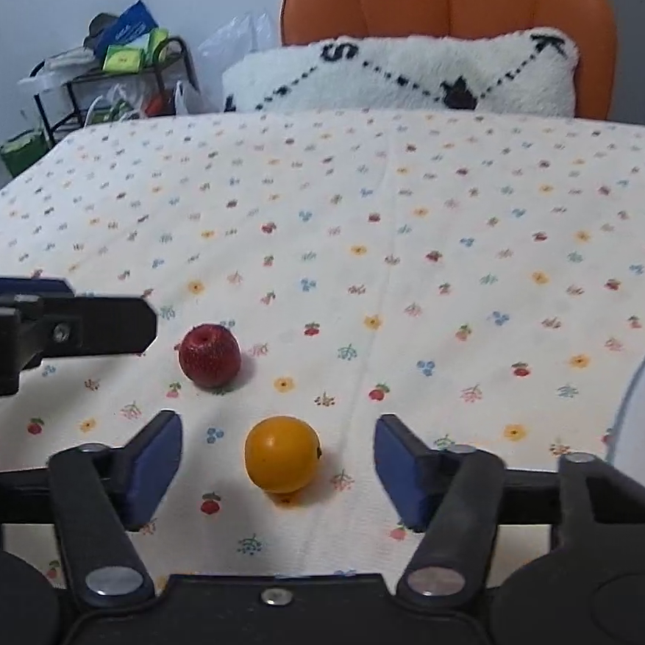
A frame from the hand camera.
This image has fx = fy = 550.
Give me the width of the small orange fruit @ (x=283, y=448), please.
25 mm

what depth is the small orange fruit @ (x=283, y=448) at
168 mm

